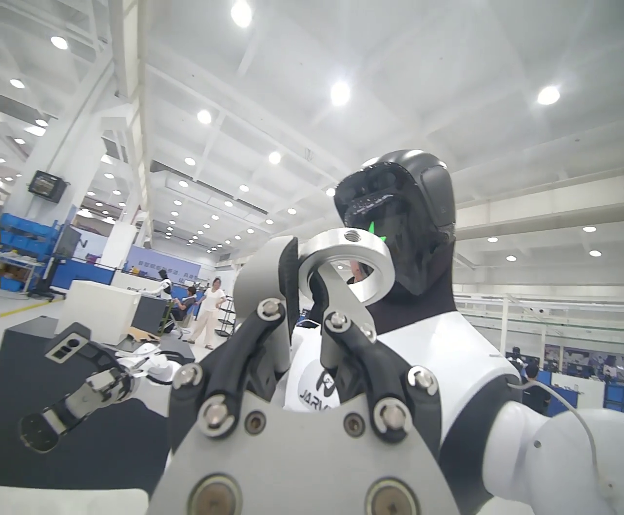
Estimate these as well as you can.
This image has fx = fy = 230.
Operator: Give me the range from the camera to the point at x=229, y=154.
Robot: About 6.14 m
Operator: Give me the range from the camera to the point at x=408, y=32.
Robot: About 3.26 m
Operator: Give me the range from the camera to the point at x=281, y=72.
Robot: About 4.10 m
Operator: Give me the range from the camera to the point at x=255, y=178.
Robot: About 6.80 m
Operator: Give me the range from the camera to the point at x=226, y=374.
Robot: About 0.07 m
Operator: Give me the range from the camera to the point at x=253, y=195.
Robot: About 7.45 m
Operator: How far back from the lens is the point at x=76, y=64?
Robot: About 3.87 m
Operator: The point at x=229, y=154 is how far from the point at x=255, y=178?
Robot: About 0.96 m
